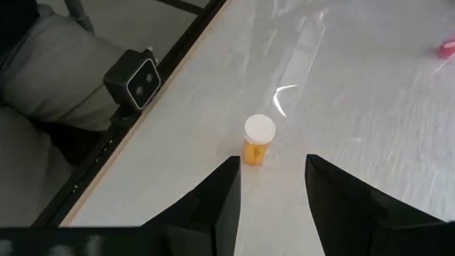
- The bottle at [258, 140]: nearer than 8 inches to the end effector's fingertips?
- Yep.
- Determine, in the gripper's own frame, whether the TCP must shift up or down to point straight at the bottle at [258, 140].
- Down.
